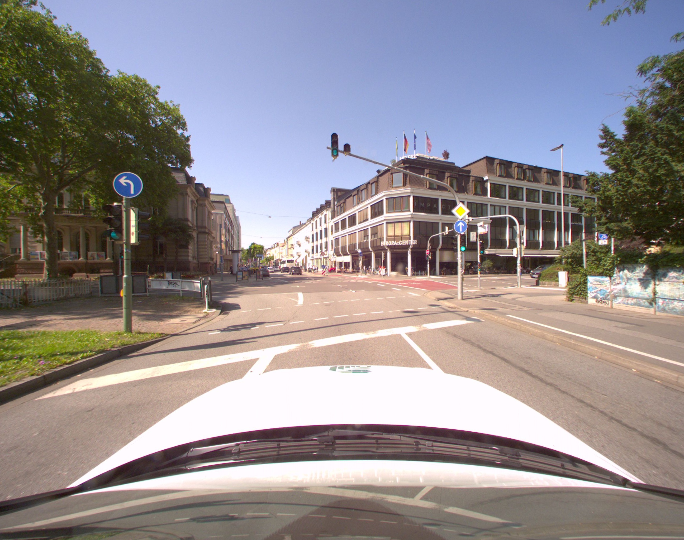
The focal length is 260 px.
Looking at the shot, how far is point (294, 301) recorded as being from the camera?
38.1ft

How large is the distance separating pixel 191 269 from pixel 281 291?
25.8m

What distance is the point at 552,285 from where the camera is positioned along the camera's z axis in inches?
722

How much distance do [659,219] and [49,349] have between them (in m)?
14.0

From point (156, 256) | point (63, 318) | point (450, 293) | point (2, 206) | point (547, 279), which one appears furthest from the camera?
point (156, 256)

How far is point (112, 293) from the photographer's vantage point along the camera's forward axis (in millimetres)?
12928

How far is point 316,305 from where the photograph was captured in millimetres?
10414

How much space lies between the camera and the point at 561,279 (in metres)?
17.7

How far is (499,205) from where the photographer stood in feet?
130

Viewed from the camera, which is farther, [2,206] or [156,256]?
[156,256]

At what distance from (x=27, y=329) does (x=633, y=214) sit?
15.8m

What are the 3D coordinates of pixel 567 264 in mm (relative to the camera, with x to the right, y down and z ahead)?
(16338, -323, 18934)

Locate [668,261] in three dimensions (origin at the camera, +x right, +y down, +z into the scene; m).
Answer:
(8.94, -0.19, 7.12)

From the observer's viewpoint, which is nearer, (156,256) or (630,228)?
(630,228)

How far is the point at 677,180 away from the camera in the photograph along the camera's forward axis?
6.35m

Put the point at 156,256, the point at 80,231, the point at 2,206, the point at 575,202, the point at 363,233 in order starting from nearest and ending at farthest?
the point at 575,202
the point at 2,206
the point at 80,231
the point at 156,256
the point at 363,233

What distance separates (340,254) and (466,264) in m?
26.5

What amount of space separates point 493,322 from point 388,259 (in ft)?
92.2

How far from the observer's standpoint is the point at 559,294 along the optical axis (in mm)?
12466

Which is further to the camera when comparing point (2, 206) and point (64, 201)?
point (64, 201)

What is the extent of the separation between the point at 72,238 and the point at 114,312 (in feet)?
97.7

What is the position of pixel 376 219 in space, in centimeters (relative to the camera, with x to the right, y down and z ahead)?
(419, -686, 3646)

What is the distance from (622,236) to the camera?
879 cm
